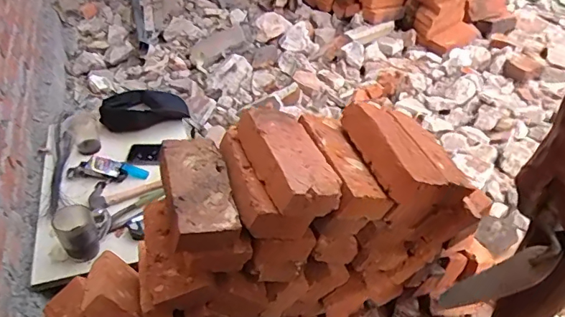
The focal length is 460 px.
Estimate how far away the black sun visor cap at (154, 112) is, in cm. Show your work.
Edge pixels: (99, 120), (183, 99)
Actual span ≈ 24.1 cm
Apparent span = √((183 - 99)² + (120 - 99)²) = 87 px
Depth = focal length · actual span / apparent span = 460 · 24.1 / 87 = 127.4 cm
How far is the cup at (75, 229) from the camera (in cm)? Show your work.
Edge pixels: (66, 205), (86, 261)
Actual span ≈ 11.7 cm
Apparent span = √((86 - 66)² + (261 - 205)²) = 59 px
Depth = focal length · actual span / apparent span = 460 · 11.7 / 59 = 91.2 cm
